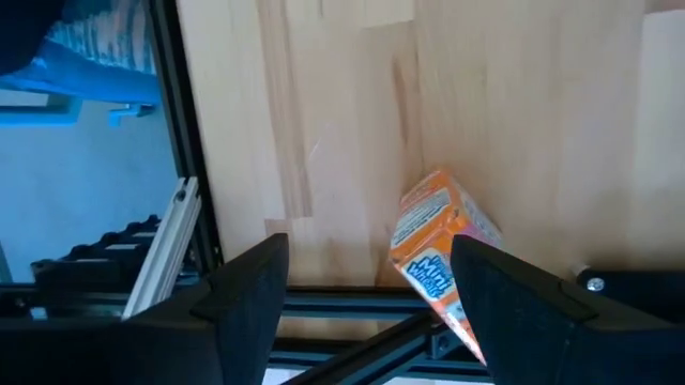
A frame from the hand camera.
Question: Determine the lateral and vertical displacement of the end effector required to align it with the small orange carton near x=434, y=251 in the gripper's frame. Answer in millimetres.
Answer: Right: 31mm; down: 24mm.

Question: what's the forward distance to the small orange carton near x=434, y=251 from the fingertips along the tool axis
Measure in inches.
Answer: About 1.5in.

